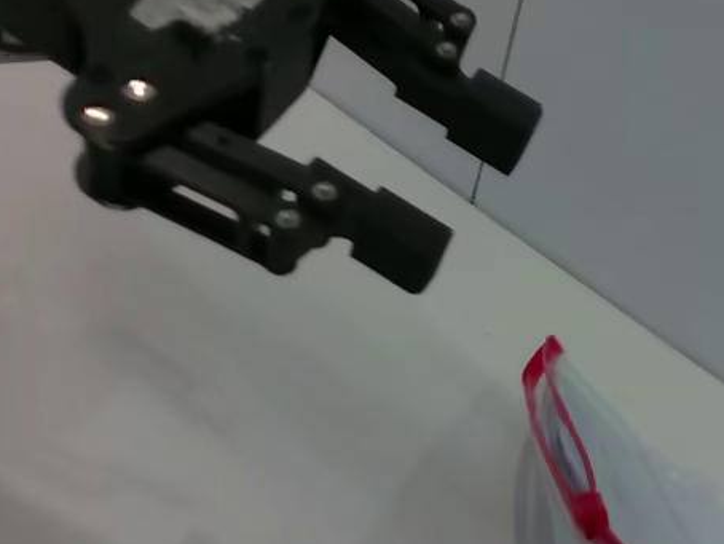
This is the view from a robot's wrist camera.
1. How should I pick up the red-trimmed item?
Pinch its red edge gently and lift slowly, since it is soft and may flex.
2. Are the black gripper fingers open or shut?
Open
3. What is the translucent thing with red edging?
It is a translucent plastic bag with a red zipper.
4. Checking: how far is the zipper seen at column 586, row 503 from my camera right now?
39.2 cm from the camera.
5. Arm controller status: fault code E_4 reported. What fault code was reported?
E_4
